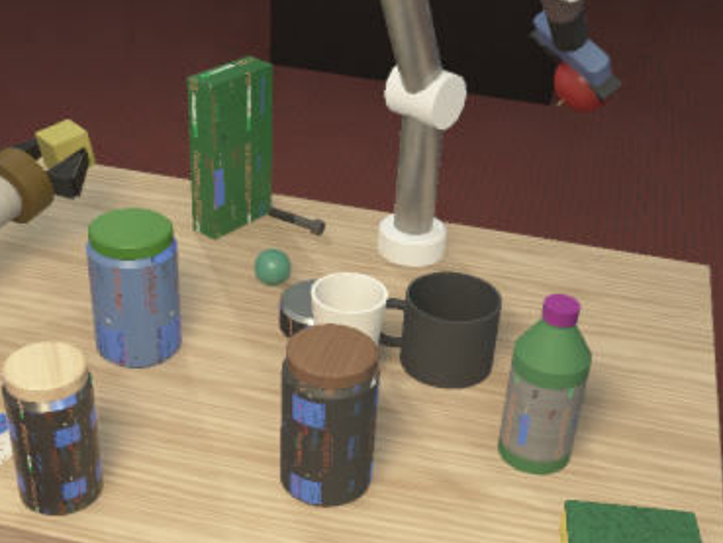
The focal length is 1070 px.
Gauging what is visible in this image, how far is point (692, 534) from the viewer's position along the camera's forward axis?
0.815m

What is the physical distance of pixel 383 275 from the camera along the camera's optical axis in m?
1.186

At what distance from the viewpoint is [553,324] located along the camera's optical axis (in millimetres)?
856

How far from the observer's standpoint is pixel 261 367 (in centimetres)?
102.6

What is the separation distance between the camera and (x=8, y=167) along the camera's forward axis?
3.444ft

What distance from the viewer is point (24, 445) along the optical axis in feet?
2.625

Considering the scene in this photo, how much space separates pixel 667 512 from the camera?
83.4 centimetres

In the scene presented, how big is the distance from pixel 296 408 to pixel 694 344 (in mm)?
490

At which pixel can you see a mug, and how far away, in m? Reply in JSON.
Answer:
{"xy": [443, 342], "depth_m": 0.986}

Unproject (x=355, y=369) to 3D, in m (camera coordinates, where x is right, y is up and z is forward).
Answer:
(-0.004, -0.074, 0.800)

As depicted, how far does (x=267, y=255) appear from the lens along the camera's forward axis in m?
1.133

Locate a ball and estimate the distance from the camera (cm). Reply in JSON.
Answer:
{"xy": [273, 267], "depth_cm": 112.8}

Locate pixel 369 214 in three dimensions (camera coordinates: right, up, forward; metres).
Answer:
(0.010, 0.069, 1.307)

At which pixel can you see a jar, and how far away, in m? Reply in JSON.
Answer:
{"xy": [328, 414], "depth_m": 0.808}
